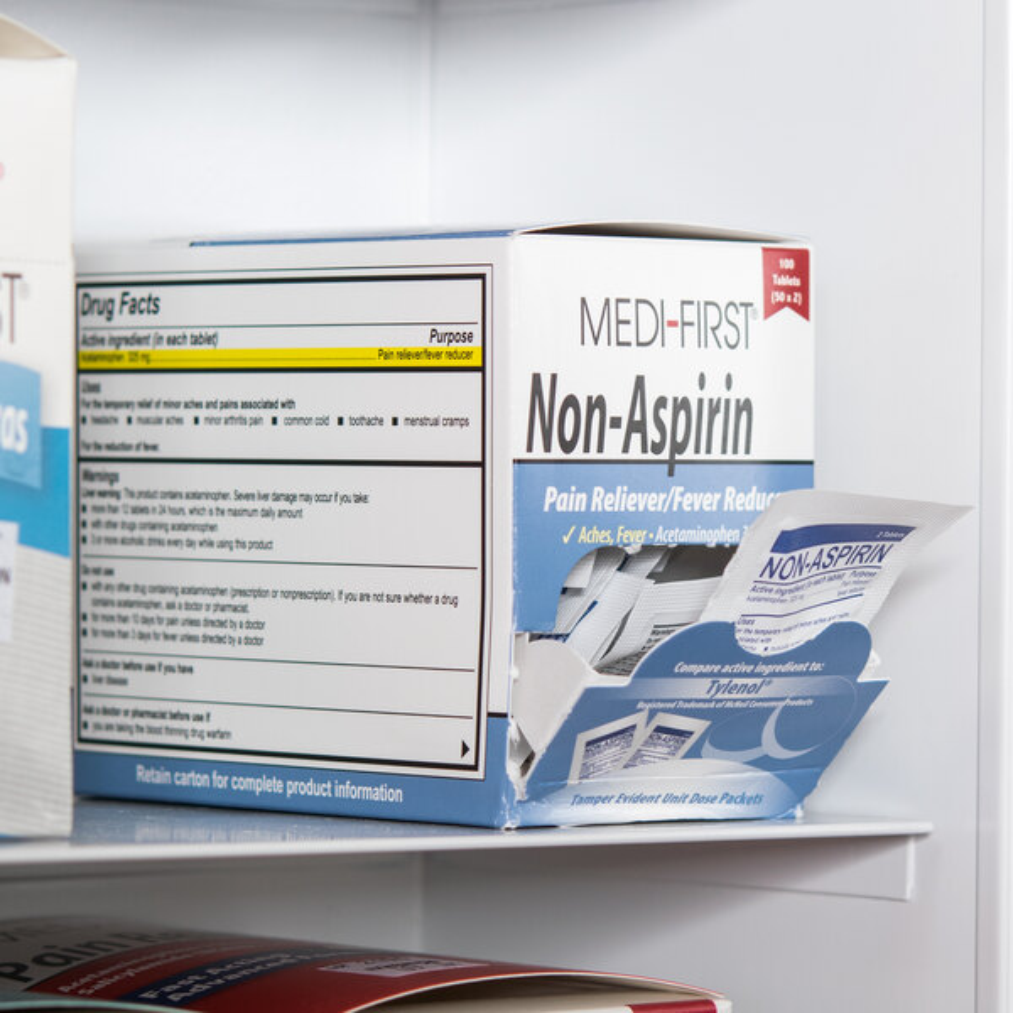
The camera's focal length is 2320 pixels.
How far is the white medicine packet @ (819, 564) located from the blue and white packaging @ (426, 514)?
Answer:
82 mm
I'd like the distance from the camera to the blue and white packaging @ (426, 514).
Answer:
472 mm
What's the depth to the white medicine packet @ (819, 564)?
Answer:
478 mm
